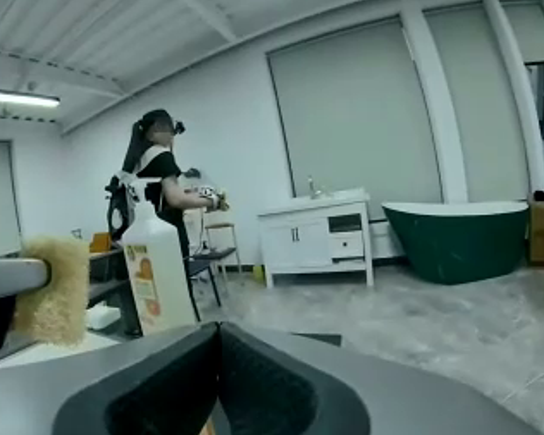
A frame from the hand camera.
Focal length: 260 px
* **depth to point (x=64, y=267) (meters):** 0.18
* **viewer distance to point (x=78, y=59) (meters):** 2.25
* **farther from lens, point (x=420, y=131) or point (x=445, y=253):** point (x=420, y=131)
* **which nearer point (x=350, y=136) vs point (x=202, y=177):** point (x=350, y=136)
